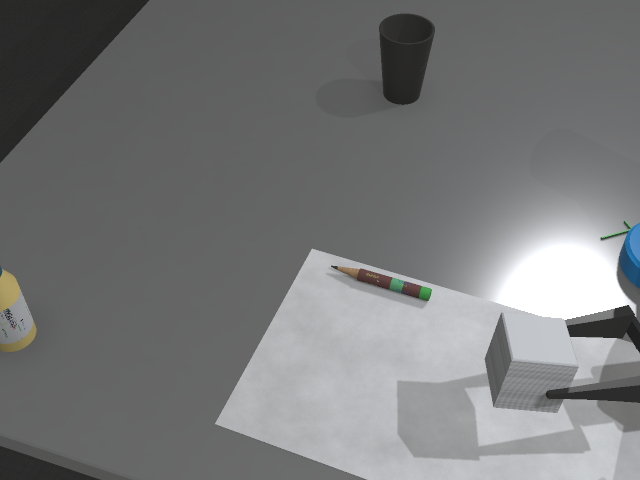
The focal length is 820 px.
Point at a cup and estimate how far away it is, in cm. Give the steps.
Pixel: (404, 56)
Endpoints: (407, 14), (407, 104)
Apparent size = 104 − 14 = 90 px
Real size ≈ 12.4 cm
Distance from the camera = focal length × real size / apparent size = 820 × 12.4 / 90 = 113.0 cm
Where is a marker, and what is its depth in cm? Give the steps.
Pixel: (387, 282)
Endpoints: (331, 266), (430, 295)
Apparent size = √((430 − 331)² + (295 − 266)²) = 103 px
Real size ≈ 12.0 cm
Distance from the camera = focal length × real size / apparent size = 820 × 12.0 / 103 = 95.5 cm
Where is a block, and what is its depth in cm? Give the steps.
Pixel: (529, 362)
Endpoints: (527, 410), (535, 316)
Apparent size = √((535 − 527)² + (410 − 316)²) = 94 px
Real size ≈ 7.6 cm
Distance from the camera = focal length × real size / apparent size = 820 × 7.6 / 94 = 66.3 cm
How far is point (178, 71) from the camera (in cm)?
123.8
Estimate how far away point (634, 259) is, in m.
0.930
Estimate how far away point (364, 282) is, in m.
0.945
